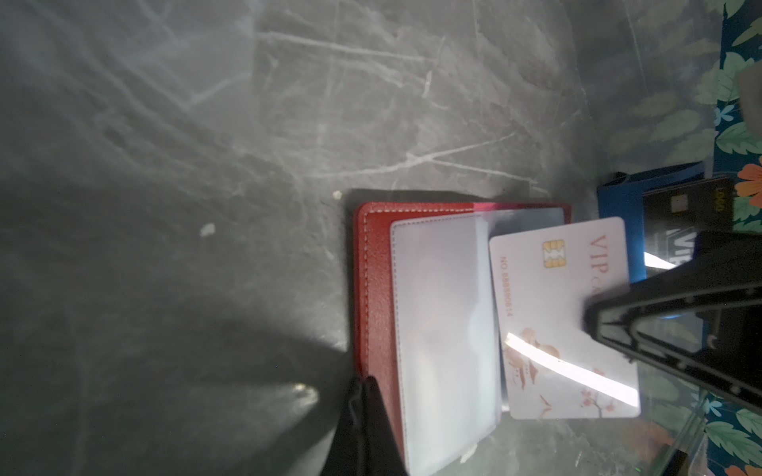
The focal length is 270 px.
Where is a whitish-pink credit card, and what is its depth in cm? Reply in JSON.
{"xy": [548, 314], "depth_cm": 12.4}
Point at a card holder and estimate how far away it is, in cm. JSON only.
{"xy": [374, 288], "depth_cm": 9.4}
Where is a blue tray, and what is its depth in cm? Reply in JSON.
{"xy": [618, 197], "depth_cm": 19.3}
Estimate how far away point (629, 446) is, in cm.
27.3
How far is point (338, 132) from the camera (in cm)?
8.8
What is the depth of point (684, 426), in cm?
40.9
